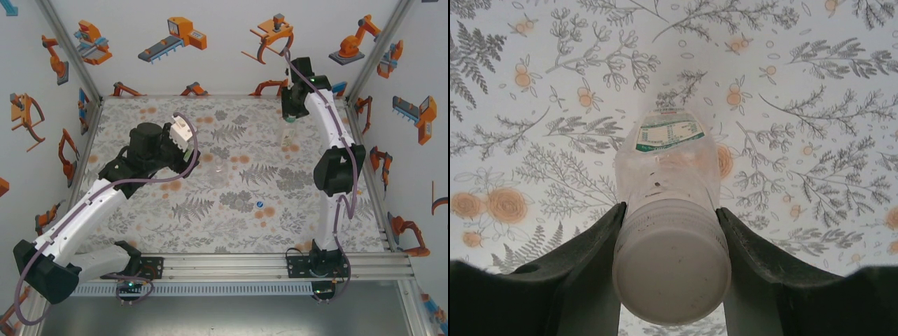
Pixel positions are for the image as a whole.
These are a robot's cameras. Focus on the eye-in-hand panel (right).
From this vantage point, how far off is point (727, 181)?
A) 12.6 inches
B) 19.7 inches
A)

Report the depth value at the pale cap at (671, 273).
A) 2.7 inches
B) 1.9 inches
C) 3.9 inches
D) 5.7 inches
C)

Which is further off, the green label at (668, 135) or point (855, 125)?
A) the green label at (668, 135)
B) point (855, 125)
B)

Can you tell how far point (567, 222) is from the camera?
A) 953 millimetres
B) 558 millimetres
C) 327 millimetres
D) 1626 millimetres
C)

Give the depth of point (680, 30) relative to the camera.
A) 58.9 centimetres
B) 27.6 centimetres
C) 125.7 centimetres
B)

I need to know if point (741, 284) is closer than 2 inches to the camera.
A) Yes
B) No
B)

